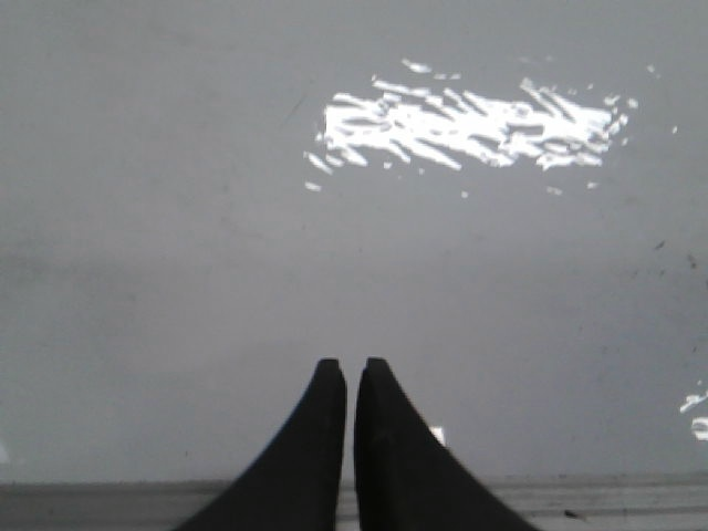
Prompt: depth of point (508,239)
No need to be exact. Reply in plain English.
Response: Seen from the camera, point (508,239) lies at a depth of 0.20 metres.

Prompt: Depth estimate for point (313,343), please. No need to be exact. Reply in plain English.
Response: The image puts point (313,343) at a depth of 0.18 metres.

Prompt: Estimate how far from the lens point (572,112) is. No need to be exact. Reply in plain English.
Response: Point (572,112) appears at a camera distance of 0.21 metres.

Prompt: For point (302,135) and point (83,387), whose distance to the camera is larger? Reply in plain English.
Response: Depth comparison of point (302,135) and point (83,387): the farther is point (302,135).

